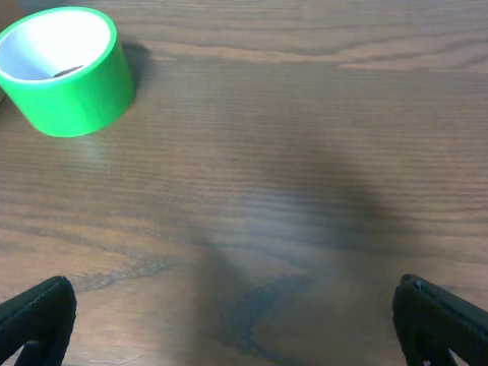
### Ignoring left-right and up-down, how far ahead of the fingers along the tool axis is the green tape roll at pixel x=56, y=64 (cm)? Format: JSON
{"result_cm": 21}

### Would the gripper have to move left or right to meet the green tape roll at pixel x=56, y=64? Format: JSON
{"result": "left"}

